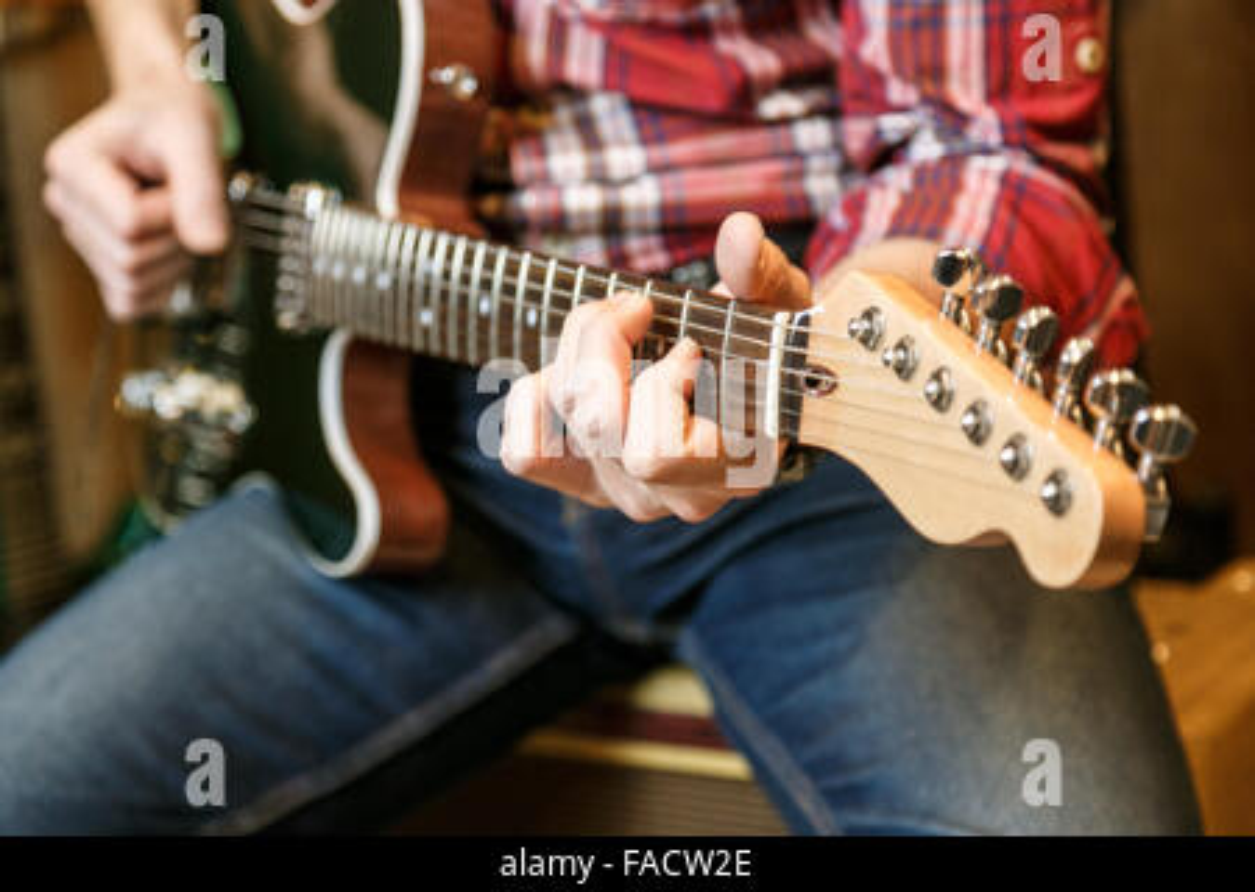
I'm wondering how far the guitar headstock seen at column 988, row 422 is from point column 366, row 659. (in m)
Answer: ~0.468 m
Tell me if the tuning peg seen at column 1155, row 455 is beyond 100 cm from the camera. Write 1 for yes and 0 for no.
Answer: 0
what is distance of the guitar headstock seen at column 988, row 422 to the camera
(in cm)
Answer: Maybe 78.6 cm.
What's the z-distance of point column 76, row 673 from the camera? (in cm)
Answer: 112.3 cm.
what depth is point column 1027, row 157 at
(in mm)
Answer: The depth is 1016 mm.
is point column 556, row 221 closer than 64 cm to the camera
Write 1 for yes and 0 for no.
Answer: 0
